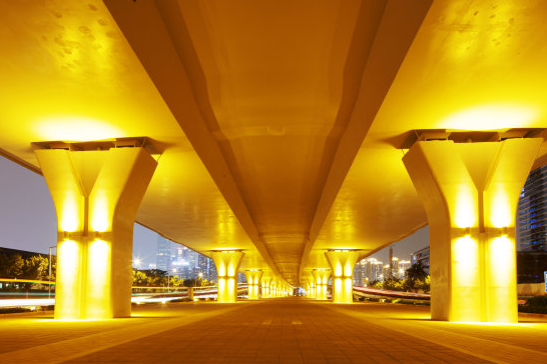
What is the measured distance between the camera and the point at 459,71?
476 inches

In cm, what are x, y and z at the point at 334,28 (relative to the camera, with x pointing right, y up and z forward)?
(132, 335, 1109)

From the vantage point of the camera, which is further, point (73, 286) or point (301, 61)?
point (73, 286)

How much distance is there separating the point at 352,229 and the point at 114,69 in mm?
29720

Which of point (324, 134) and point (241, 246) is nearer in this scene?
point (324, 134)

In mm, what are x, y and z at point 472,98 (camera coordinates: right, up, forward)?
(5517, 2320, 14100)

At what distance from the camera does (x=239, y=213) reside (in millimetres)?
30357

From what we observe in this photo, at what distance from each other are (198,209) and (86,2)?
22.1 meters

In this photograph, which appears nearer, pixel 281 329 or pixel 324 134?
pixel 281 329

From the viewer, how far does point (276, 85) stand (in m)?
13.9

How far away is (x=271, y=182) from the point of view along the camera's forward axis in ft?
83.9

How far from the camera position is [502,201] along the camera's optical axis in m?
17.3

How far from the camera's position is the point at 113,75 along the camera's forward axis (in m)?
11.9

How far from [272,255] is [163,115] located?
2034 inches

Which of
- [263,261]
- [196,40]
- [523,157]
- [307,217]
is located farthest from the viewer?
[263,261]

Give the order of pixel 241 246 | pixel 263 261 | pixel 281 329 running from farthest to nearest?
pixel 263 261 > pixel 241 246 > pixel 281 329

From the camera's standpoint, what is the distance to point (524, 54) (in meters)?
11.2

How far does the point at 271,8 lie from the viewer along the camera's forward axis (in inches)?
408

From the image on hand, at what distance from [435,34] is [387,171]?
39.4 feet

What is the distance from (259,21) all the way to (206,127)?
6.57 m

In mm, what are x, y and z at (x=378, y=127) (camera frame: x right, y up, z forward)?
(3262, 1700, 15808)

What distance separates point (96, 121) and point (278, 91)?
5897mm

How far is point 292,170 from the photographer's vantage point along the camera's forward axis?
2306cm
